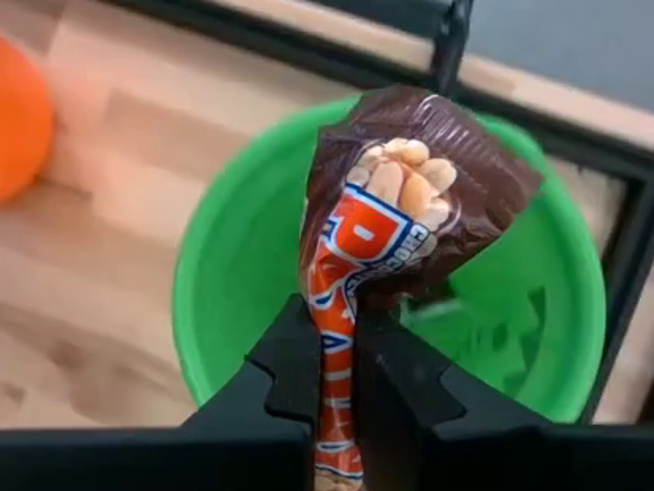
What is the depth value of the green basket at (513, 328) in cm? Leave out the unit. 25.0
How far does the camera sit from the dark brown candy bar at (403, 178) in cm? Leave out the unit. 9.0
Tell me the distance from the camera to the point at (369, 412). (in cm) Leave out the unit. 8.5
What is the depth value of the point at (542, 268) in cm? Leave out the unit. 22.8
